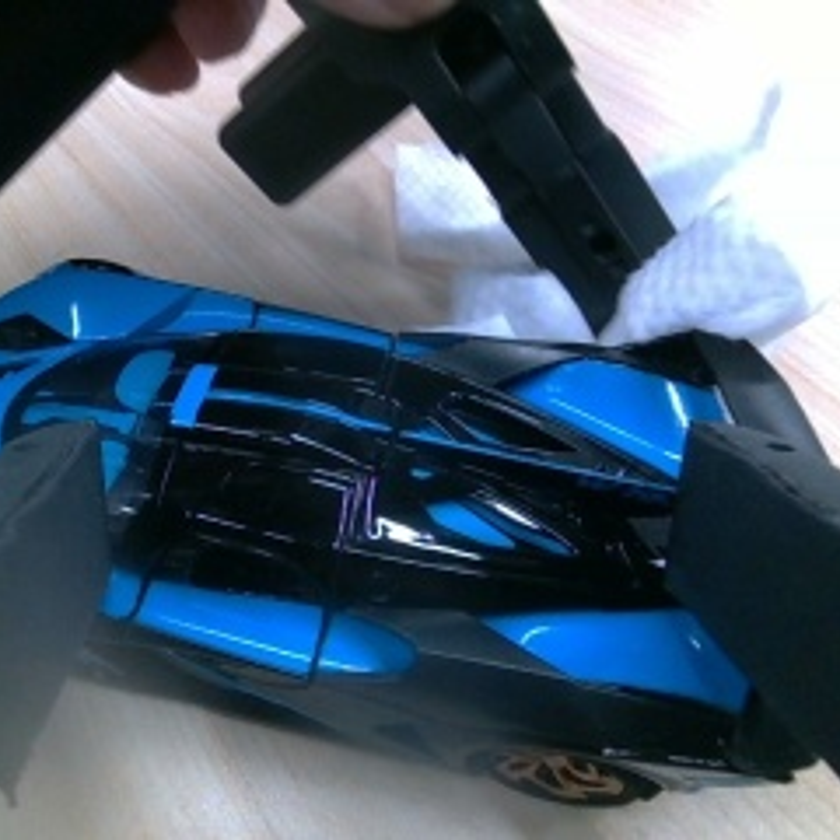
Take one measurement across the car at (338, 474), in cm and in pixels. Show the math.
True span ≈ 6.0 cm
Edges: (309, 719), (356, 326)
Span in pixels = √((356 − 309)² + (719 − 326)²) = 396 px
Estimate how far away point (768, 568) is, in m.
0.071
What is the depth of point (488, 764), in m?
0.100
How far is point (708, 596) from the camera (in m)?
0.081
